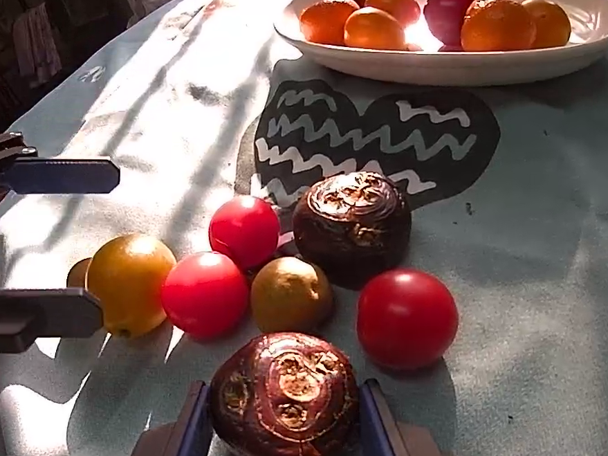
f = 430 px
<question>Which way would a fan aimed from the red tomato @ (x=407, y=318) at the red fruit @ (x=245, y=225) push the air, right or left as seen by the camera?</question>
<answer>Left.</answer>
<question>Of the two upright gridlines in a rule-of-thirds overlay, which one, right or left, is closer to the white plate @ (x=595, y=16)?</question>
<answer>Right.</answer>
<question>If this photo were mirrored left-to-right, would the red tomato @ (x=407, y=318) then appear to the left of the yellow fruit @ (x=126, y=272)?</question>
<answer>Yes.</answer>
<question>When passing the red fruit @ (x=245, y=225) over to the yellow fruit @ (x=126, y=272), does the object travel leftward in the photo?</question>
<answer>Yes.</answer>
